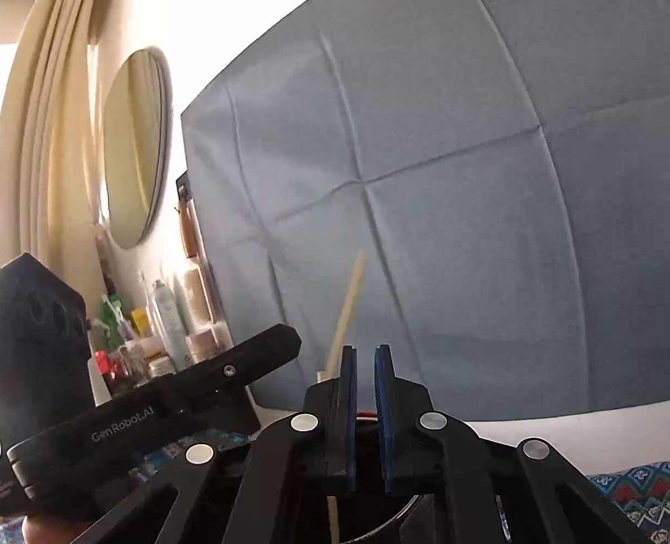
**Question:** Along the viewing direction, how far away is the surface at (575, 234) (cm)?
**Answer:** About 25.2 centimeters

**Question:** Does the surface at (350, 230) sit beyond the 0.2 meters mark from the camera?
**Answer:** Yes

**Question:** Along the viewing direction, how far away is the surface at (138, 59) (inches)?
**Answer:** About 26.8 inches

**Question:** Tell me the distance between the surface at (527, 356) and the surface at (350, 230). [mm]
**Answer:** About 249 millimeters

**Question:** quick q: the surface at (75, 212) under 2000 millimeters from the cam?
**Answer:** Yes

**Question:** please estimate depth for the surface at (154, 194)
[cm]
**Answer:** About 69.8 centimeters

